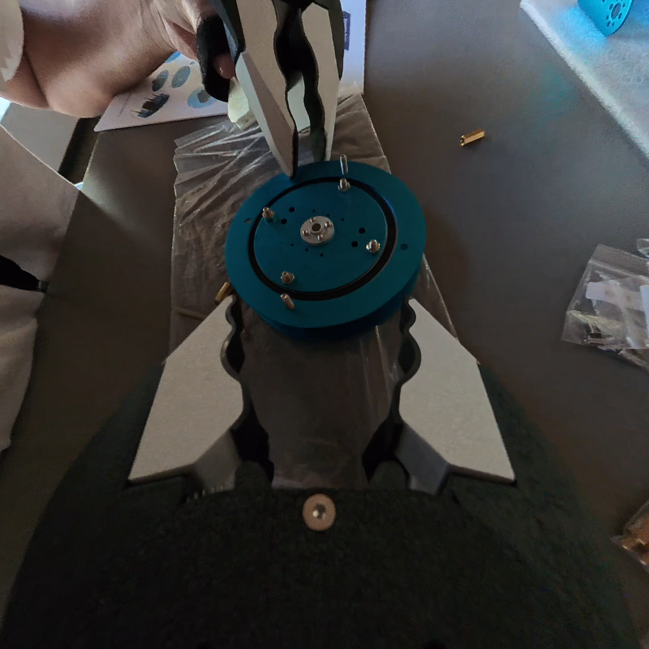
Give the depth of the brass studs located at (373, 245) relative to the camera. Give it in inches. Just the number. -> 5.8
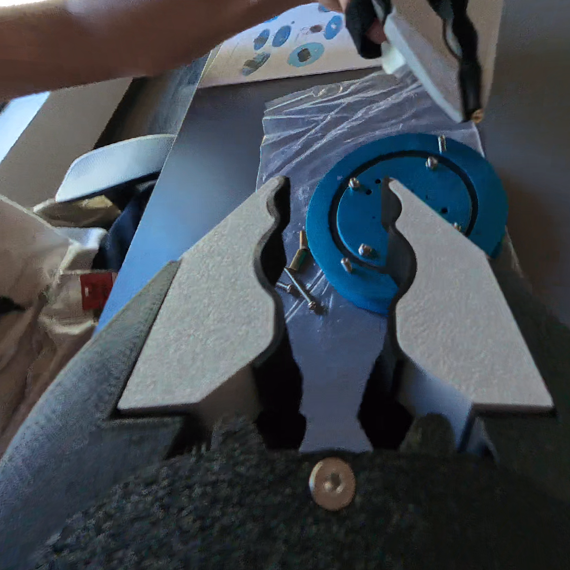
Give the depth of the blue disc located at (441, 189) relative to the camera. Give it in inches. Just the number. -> 8.3
